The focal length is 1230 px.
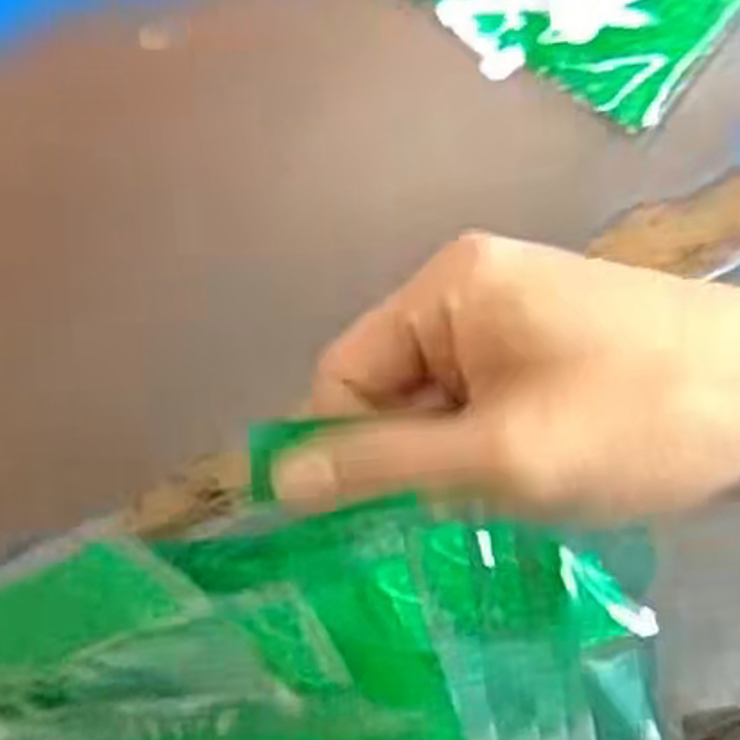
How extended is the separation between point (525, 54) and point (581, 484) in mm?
202

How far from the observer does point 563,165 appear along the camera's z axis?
416mm

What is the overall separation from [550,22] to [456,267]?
16.4 centimetres

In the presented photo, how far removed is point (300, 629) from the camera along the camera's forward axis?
22.9cm

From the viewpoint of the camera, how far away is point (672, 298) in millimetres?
275

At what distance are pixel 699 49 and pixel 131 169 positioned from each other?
202mm

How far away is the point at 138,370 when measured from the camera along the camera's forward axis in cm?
43.4

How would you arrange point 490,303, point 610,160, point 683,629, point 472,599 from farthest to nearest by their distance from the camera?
point 683,629, point 610,160, point 490,303, point 472,599

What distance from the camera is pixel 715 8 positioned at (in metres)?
0.42

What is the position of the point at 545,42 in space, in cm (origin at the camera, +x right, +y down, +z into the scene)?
(6.1, -11.4, 42.1)

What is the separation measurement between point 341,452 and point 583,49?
193mm

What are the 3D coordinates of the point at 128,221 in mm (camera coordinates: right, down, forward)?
(-83, -52, 438)

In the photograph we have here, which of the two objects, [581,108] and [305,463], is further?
[581,108]

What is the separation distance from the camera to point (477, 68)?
0.42 meters

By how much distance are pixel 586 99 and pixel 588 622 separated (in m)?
0.20

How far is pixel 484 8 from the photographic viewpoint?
42.6cm

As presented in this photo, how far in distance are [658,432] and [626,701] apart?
0.07 meters

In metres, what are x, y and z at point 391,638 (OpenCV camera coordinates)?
(0.005, 0.055, 0.255)

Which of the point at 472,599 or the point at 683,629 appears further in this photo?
the point at 683,629

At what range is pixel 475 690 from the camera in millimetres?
263

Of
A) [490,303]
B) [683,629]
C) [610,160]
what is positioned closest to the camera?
[490,303]

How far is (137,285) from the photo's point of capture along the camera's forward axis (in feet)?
1.44
